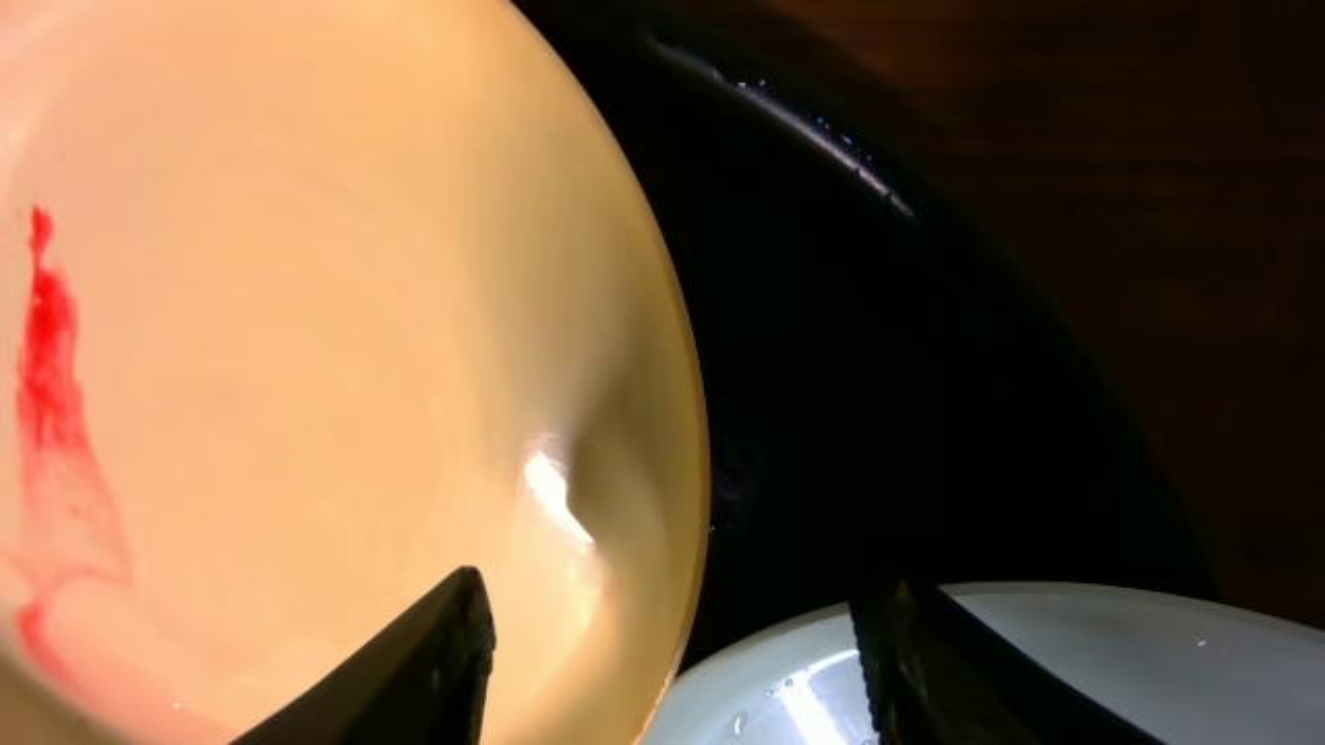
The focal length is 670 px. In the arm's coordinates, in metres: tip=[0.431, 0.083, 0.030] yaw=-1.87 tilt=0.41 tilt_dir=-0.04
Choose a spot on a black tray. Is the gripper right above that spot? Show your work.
Black tray: at (932, 456)
Spot straight below the gripper: (666, 580)
Offset right in the image ≈ 0.045 m
Offset up in the image ≈ 0.019 m
Image right, in the arm's axes = (cos(yaw), sin(yaw)) = (cos(-1.87), sin(-1.87)) = (-0.295, -0.956)
Image up, in the arm's axes = (-sin(yaw), cos(yaw)) = (0.956, -0.295)
Move = offset right × image right + offset up × image up = 0.045 × (-0.295, -0.956) + 0.019 × (0.956, -0.295) = (0.005, -0.049) m
Target = tip + move = (0.431, 0.083) + (0.005, -0.049) = (0.436, 0.034) m
Length of the move = √(0.005² + (-0.049)²) = 0.049 m
Lined up (within 0.02 m)? 0.049 ≥ 0.02, so no
